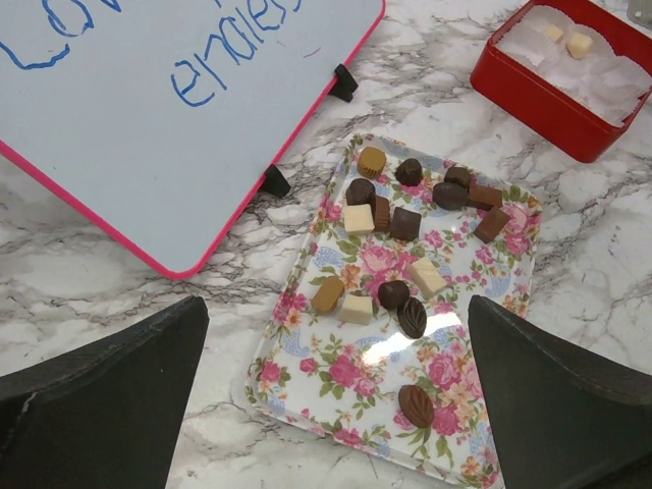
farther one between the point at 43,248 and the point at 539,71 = the point at 539,71
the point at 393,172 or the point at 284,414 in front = the point at 284,414
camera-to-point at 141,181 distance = 33.9 cm
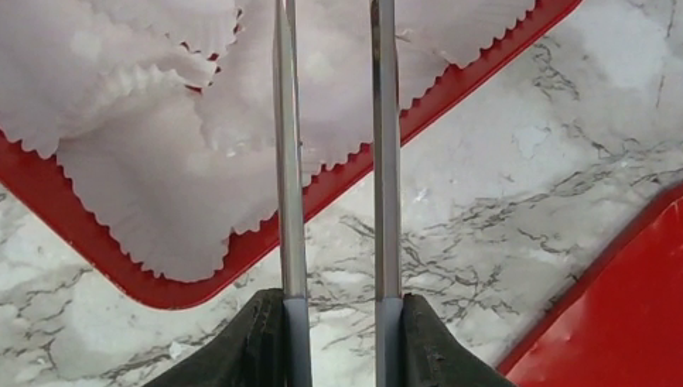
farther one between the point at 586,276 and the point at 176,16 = the point at 586,276
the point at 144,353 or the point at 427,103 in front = the point at 427,103
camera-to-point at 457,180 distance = 26.2 cm
